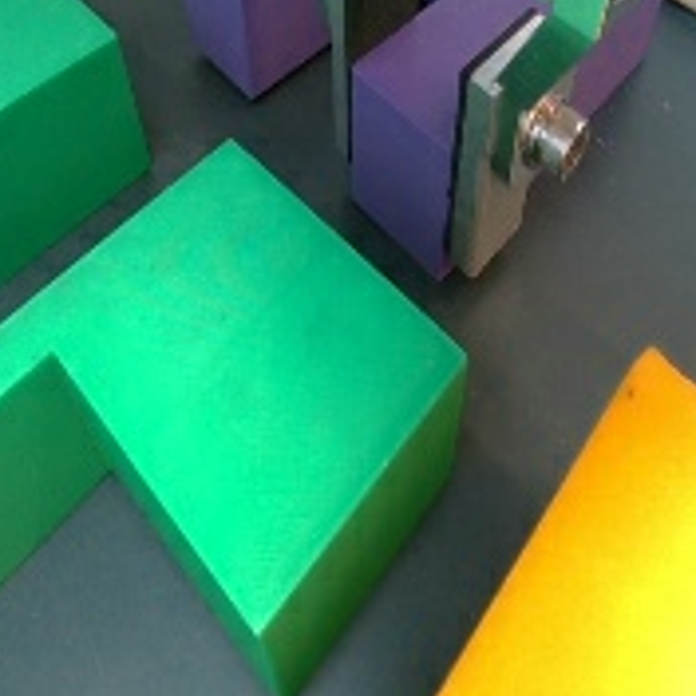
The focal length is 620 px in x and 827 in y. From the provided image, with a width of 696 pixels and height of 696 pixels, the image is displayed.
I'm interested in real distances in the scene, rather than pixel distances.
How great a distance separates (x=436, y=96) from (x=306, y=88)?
5.5cm

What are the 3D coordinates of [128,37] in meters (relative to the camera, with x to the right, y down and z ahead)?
(-0.068, -0.073, 0.193)

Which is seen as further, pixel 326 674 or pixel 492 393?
pixel 492 393

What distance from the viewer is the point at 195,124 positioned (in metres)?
0.173

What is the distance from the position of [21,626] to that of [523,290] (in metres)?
0.113

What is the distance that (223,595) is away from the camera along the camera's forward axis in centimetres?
8.7

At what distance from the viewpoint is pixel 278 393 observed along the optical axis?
9.6 centimetres

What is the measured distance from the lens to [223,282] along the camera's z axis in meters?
0.107

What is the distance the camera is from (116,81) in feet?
0.481

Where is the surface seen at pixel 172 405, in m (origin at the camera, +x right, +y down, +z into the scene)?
(-0.027, 0.006, 0.096)

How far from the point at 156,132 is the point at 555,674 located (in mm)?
147

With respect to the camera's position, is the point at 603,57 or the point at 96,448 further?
the point at 603,57

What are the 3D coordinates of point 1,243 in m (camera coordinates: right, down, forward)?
(-0.079, -0.018, 0.144)

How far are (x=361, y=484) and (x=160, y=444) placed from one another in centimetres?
3.0

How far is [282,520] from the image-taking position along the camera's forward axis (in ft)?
0.286

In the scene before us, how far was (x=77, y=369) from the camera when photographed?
100 mm

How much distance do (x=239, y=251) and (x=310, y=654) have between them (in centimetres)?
5.2

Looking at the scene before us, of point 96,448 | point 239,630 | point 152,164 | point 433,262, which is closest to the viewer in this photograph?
point 239,630

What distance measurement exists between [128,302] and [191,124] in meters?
0.079

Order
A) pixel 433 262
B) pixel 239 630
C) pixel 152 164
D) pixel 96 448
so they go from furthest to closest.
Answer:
pixel 152 164, pixel 433 262, pixel 96 448, pixel 239 630

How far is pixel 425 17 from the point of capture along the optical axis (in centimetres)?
15.2

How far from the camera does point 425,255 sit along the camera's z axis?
0.145 m

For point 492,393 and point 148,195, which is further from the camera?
point 148,195
